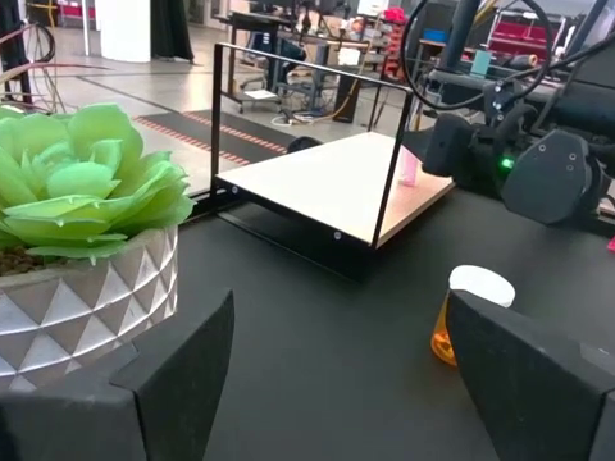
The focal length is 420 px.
1. depth of the surface at <23, 316> relative to the surface at <173, 366>, how much more
No need to be exact.
around 2 in
2. depth from camera for the surface at <167, 222>
No need to be exact.
around 6 in
3. Camera-to-surface at <103, 264> range? No need to be exact.
around 5 in
4. What's the z-distance of the surface at <370, 218> from the camera? No need to be exact.
around 16 in
5. How far are the surface at <349, 347> and the surface at <173, 366> from each other? No need to be exact.
around 9 in
6. I want to know how far the surface at <349, 347> is from the camera. No need to be exact.
around 11 in
7. Tell me how far into the scene the surface at <41, 368> sits, measured from the camera. No need to be exact.
around 5 in
